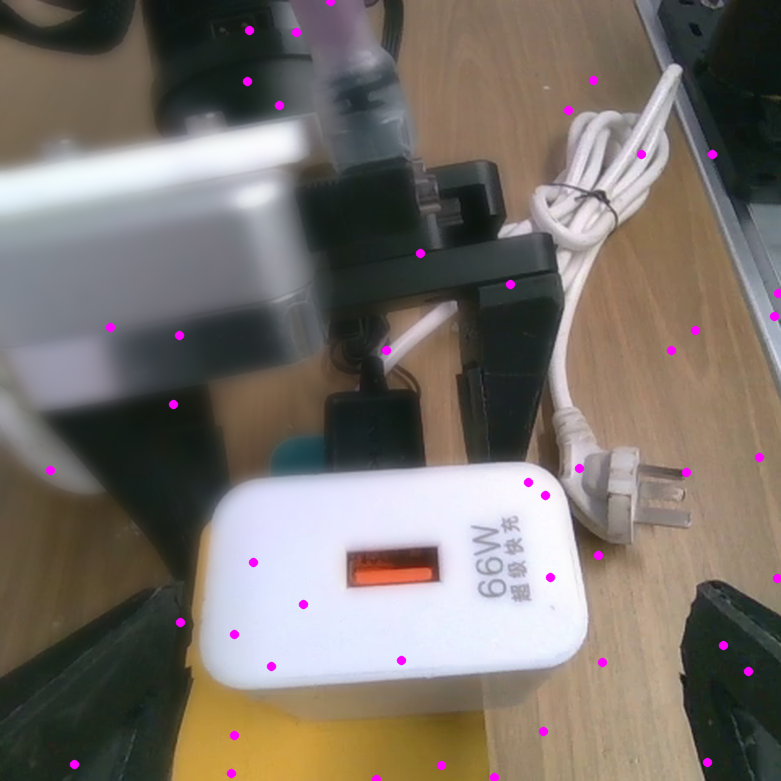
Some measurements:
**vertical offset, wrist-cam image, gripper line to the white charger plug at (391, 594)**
1.4 cm up

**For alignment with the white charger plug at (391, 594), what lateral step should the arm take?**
0.6 cm to the left

